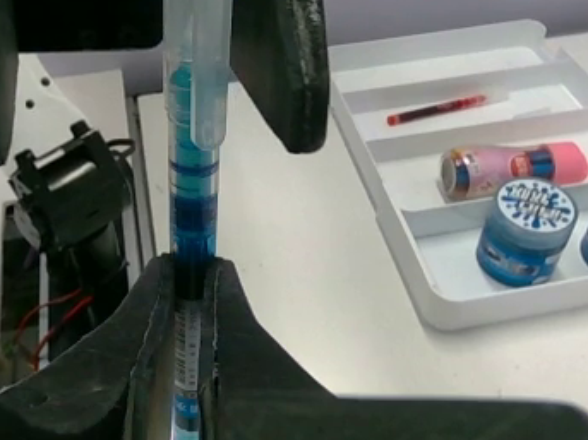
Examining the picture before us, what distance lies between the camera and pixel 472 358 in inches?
21.42

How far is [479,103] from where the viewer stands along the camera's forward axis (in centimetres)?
75.1

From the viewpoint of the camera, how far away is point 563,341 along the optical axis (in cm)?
55.8

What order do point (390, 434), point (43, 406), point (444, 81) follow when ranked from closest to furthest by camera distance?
point (390, 434) < point (43, 406) < point (444, 81)

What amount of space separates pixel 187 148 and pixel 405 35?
0.778m

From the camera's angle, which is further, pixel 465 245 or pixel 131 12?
pixel 465 245

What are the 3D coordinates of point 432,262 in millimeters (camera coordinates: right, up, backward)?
(119, -37, -605)

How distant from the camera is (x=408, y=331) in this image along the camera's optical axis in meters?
0.559

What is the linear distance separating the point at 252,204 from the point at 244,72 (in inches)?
20.29

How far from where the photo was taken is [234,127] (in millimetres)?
724

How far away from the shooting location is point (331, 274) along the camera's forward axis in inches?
23.43

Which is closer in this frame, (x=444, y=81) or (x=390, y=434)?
(x=390, y=434)

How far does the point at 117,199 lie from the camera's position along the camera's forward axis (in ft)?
1.634

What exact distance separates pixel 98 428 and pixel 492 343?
53.7 centimetres

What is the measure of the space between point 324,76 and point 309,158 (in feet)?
1.930

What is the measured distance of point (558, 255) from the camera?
0.568m

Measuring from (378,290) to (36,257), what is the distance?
1.001ft

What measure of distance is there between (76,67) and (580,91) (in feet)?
1.858

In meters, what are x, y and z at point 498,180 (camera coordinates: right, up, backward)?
(0.182, 0.036, -0.628)

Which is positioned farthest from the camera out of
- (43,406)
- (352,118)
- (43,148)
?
(352,118)

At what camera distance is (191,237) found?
13.5 cm

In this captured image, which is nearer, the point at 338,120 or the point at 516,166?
the point at 516,166

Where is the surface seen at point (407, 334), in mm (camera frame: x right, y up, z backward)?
(89, -92, -558)
